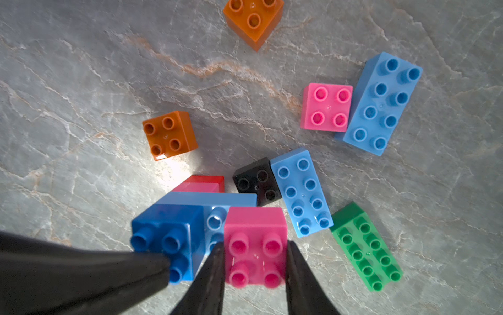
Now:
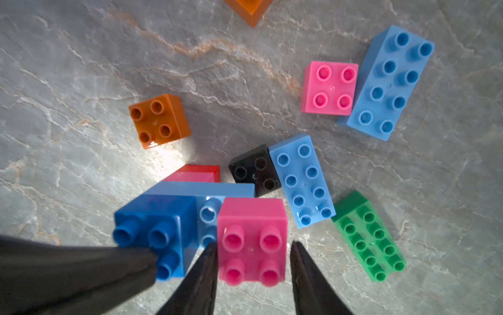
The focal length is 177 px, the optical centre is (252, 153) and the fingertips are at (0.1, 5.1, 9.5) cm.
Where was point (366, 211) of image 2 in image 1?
[362, 222]
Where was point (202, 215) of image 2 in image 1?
[209, 223]
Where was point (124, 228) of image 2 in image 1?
[140, 234]
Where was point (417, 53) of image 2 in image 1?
[407, 77]
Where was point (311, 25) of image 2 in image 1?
[310, 49]
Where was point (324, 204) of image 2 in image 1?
[323, 214]
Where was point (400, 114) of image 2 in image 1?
[392, 131]
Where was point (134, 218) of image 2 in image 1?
[149, 225]
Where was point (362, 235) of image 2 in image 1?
[359, 245]
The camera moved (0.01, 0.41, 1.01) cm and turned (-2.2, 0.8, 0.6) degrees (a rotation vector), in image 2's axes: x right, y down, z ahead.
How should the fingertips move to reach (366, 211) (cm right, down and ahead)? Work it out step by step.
In image 1: (362, 222)
Lens distortion: small
Corrected for the turn = (362, 222) rotated by (2.2, -0.8, -0.6) degrees = (358, 213)
Shift in x = 358 - 366 = -8 px, too small to triangulate
Depth ≈ 13.2 cm
Right of the camera ≈ 8.5 cm
Down from the camera ≈ 4.1 cm
Offset = (right, down, depth) - fingertips = (8.5, 4.1, 13.2) - (0.1, 5.1, 9.5) = (8.4, -1.0, 3.7) cm
Between the fingers? no
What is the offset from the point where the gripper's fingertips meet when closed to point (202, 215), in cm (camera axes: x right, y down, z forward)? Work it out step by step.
In image 1: (209, 223)
Lens distortion: small
Corrected for the turn = (209, 223) rotated by (2.2, -0.8, -0.6) degrees = (208, 216)
Shift in x = 208 - 202 = 6 px, too small to triangulate
Depth ≈ 9.7 cm
Right of the camera ≈ -2.8 cm
Down from the camera ≈ 3.2 cm
Offset = (right, down, depth) - fingertips = (-2.8, 3.2, 9.7) - (0.1, 5.1, 9.5) = (-2.9, -1.9, 0.2) cm
Between the fingers? maybe
